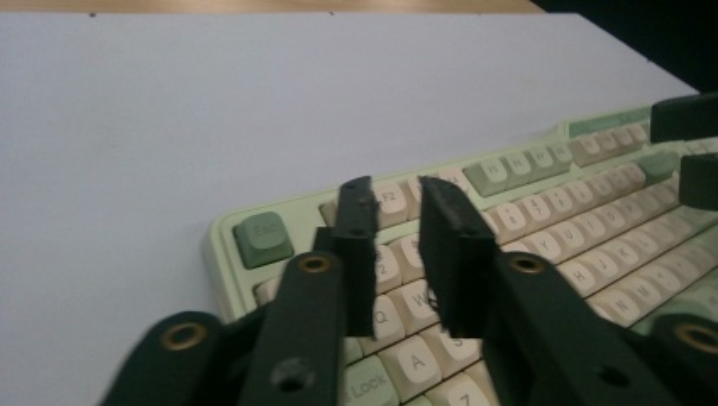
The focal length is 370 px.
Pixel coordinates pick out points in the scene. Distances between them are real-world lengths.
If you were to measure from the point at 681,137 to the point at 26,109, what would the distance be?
14.47 inches

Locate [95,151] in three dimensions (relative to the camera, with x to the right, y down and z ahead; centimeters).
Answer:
(-14.0, -2.8, 19.4)

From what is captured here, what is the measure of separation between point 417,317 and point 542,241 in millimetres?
81

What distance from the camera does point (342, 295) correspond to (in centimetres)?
7.2

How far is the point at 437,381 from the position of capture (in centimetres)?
12.8

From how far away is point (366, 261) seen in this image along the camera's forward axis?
0.262ft

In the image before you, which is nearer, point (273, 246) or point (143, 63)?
point (273, 246)

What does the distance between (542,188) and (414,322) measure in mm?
120

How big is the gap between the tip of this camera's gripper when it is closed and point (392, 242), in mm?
48

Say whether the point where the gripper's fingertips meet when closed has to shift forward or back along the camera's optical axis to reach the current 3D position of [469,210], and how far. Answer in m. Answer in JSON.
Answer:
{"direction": "back", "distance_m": 0.024}

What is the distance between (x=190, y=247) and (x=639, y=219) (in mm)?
241

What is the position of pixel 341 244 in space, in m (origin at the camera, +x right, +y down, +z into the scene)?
(-0.004, 0.009, 0.079)

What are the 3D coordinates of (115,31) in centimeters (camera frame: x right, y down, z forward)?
(-17.8, -12.6, 26.6)

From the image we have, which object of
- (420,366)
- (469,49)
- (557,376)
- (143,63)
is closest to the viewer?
(557,376)

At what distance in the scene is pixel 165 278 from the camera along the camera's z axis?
0.521ft

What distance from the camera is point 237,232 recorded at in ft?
0.47

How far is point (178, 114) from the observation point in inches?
8.88

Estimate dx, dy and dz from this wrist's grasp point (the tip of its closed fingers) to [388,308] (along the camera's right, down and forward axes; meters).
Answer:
(0.001, 0.037, 0.026)

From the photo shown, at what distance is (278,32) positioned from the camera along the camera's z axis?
0.31 metres

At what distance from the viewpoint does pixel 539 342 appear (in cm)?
5.6

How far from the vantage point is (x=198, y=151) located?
21.0cm

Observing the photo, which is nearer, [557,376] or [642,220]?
[557,376]

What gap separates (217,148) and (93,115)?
7.2cm

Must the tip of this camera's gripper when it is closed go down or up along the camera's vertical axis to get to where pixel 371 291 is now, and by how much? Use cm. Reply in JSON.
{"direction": "down", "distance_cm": 1.8}

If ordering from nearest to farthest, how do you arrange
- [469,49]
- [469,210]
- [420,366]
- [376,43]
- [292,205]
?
[469,210] → [420,366] → [292,205] → [376,43] → [469,49]

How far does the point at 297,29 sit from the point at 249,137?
15.1 cm

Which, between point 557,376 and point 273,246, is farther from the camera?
point 273,246
